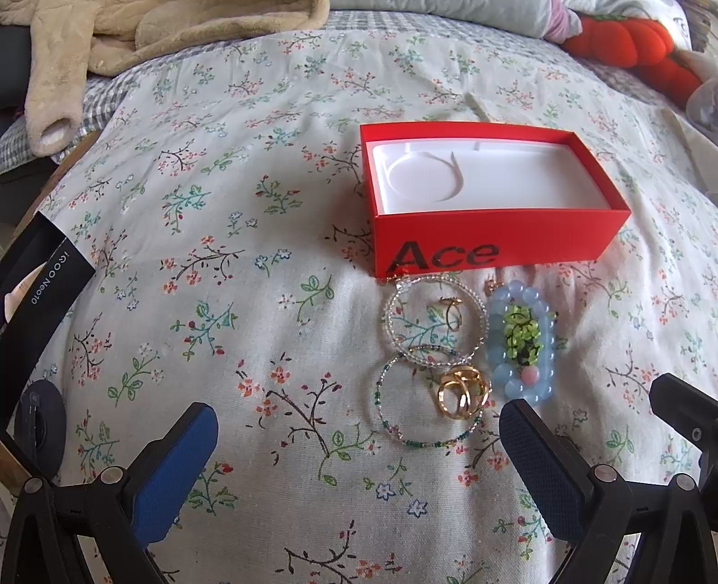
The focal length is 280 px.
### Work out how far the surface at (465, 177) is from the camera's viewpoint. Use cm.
The camera is 21.0 centimeters from the surface at (465, 177).

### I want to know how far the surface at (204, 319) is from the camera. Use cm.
The camera is 18.9 centimeters from the surface at (204, 319).

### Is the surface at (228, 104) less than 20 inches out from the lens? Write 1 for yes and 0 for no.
1

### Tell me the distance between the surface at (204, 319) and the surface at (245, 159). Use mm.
They're about 161 millimeters apart.

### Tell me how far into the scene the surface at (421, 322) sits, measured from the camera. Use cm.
The depth is 19.4 centimeters.

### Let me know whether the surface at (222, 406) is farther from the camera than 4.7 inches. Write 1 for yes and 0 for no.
1

